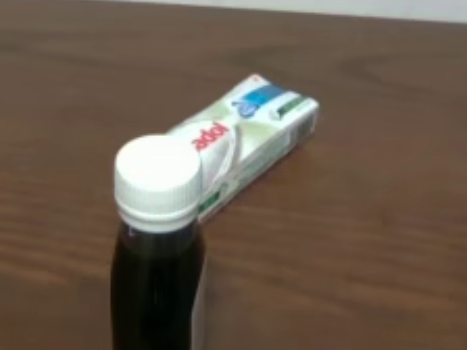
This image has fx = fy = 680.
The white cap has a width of 2.9 cm.
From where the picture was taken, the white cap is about 23.2 cm away.
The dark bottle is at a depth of 23.4 cm.
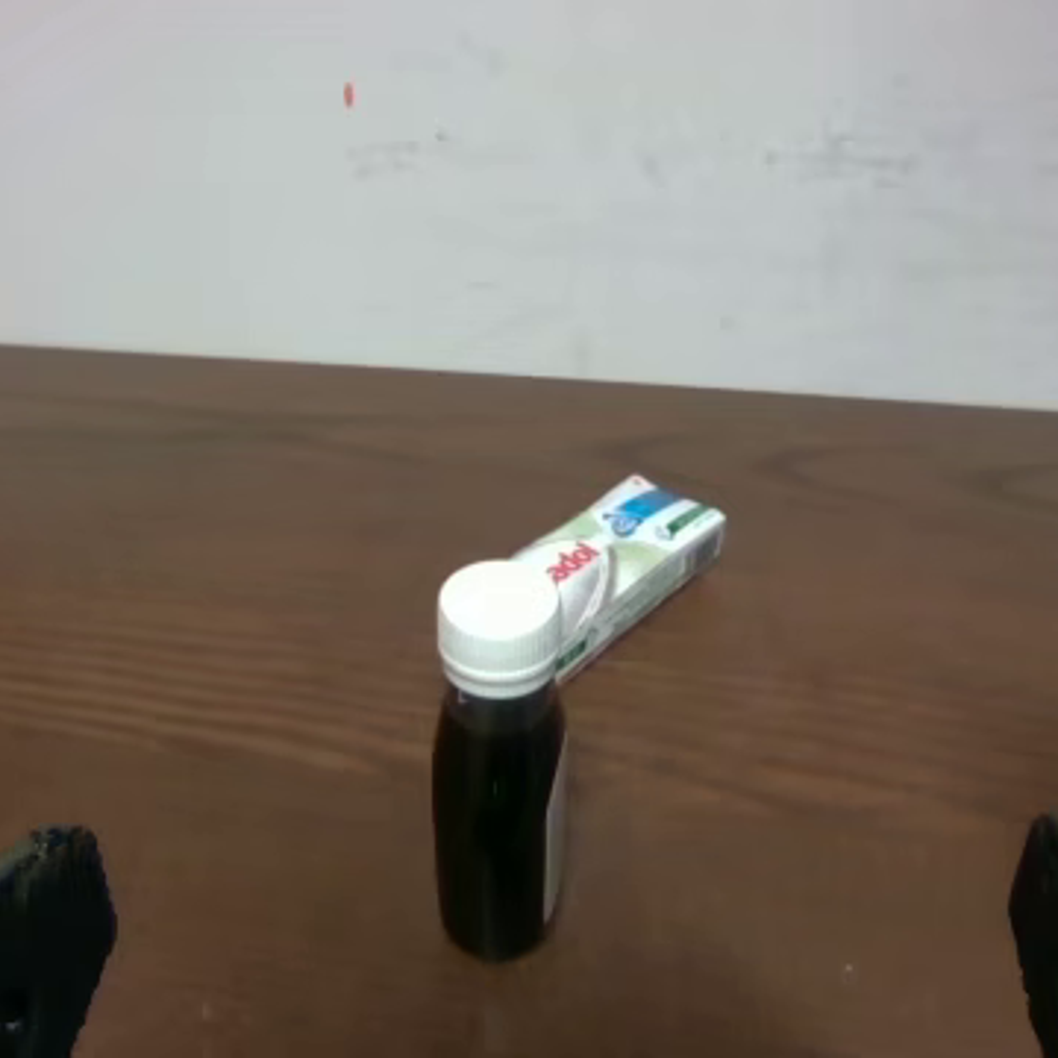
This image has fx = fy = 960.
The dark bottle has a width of 3.4 cm.
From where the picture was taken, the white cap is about 22.6 cm away.
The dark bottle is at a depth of 23.4 cm.
